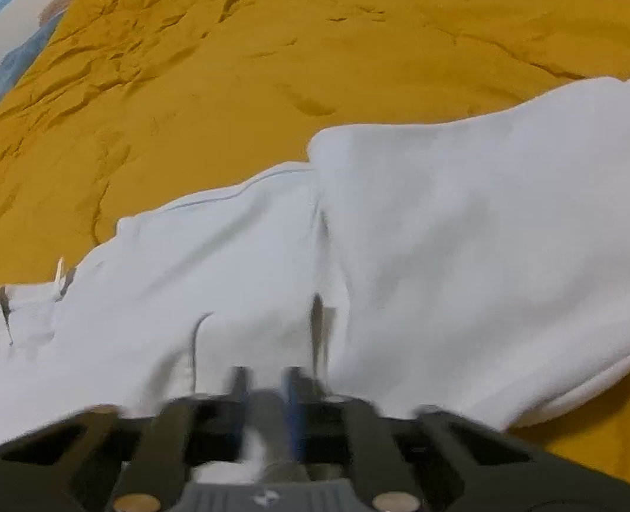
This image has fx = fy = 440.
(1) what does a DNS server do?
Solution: It translates domain names into IP addresses.
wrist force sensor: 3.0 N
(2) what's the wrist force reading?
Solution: The wrist force sensor reads 3.0 N.
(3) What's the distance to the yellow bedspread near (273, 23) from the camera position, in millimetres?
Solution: 535
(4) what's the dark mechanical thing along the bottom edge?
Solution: It's the gripper, with its linkages and jaws partly in view.
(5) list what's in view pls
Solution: white garment, yellow cover, dark gripper, bit of blue fabric
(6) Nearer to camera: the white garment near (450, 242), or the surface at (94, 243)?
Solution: white garment near (450, 242)
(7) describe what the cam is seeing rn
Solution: A white piece of clothing lies on a wrinkled mustard-yellow cover, with a dark gripper at the bottom of the frame.
